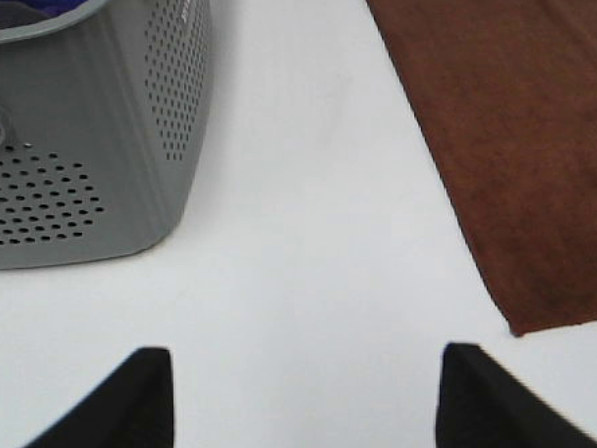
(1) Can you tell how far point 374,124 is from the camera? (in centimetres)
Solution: Around 53.3 cm.
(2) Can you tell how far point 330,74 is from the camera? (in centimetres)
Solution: Around 57.8 cm.
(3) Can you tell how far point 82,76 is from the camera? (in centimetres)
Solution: Around 34.6 cm.
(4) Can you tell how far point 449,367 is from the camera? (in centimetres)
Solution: Around 11.2 cm.
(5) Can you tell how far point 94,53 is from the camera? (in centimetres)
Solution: Around 34.3 cm.
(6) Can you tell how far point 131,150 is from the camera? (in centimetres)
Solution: Around 39.6 cm.
